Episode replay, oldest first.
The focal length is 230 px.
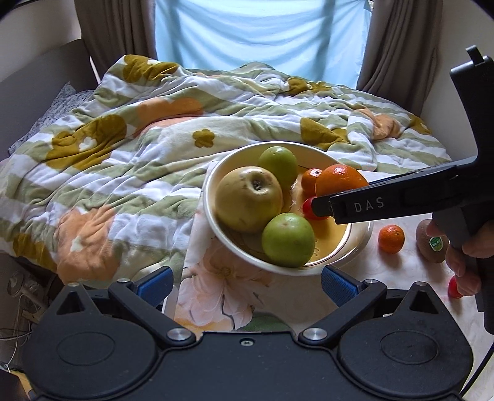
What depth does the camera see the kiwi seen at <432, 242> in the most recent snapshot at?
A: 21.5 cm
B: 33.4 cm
A

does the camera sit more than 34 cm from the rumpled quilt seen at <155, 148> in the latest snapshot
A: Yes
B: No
A

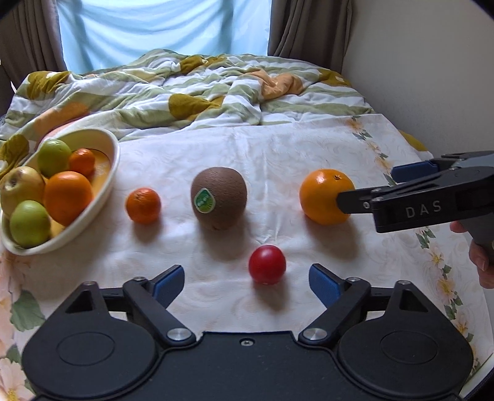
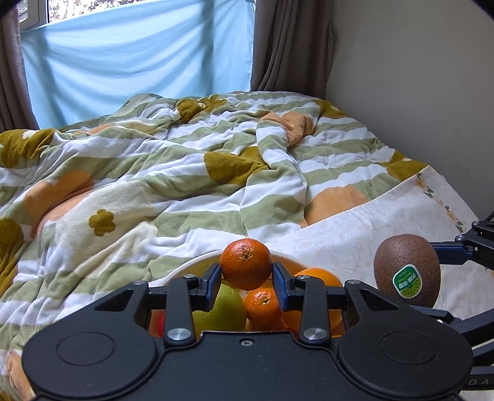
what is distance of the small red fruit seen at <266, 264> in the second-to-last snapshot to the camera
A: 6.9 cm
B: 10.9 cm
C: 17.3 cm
C

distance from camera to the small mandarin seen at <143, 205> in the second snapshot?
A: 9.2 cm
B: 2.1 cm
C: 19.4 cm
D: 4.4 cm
C

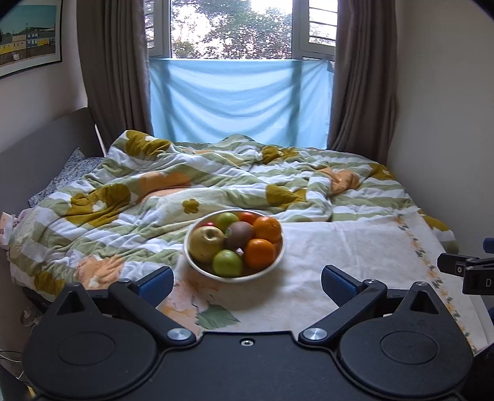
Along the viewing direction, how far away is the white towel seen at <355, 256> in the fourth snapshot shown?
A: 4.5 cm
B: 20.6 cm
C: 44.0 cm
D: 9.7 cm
C

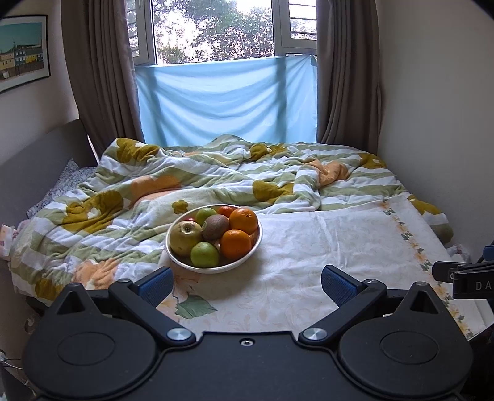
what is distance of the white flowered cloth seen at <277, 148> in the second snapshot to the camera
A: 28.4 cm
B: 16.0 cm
A

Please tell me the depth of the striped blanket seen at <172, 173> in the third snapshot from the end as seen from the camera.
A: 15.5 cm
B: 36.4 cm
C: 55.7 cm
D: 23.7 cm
C

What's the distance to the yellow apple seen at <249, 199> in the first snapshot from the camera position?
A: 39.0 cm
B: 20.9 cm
B

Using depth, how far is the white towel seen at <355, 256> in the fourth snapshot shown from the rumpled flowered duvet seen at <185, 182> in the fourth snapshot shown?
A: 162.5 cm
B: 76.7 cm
B

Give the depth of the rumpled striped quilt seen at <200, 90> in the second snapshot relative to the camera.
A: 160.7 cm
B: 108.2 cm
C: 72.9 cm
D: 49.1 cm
C

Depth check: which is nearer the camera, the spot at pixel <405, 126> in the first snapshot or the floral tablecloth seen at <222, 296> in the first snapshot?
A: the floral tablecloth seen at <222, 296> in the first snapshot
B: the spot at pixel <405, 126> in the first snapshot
A

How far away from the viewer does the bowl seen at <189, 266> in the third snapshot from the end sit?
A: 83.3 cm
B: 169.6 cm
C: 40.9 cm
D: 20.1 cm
D

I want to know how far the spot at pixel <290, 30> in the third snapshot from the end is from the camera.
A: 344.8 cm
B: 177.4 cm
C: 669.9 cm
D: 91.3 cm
D

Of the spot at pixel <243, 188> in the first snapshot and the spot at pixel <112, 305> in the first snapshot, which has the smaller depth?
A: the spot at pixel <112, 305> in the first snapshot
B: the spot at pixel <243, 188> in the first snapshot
A

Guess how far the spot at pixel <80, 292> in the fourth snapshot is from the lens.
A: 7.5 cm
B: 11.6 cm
A

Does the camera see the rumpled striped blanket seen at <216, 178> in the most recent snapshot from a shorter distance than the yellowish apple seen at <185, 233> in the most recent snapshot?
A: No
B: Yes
A

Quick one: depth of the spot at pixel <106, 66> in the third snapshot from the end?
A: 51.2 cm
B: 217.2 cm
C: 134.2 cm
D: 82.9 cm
D

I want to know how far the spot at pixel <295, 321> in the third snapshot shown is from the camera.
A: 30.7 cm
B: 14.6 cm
B

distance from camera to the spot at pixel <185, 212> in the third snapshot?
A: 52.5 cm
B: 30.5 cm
A

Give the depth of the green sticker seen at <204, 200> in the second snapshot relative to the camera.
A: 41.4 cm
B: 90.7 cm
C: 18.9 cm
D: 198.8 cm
C

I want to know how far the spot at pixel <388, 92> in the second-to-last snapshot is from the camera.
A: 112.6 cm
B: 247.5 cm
A

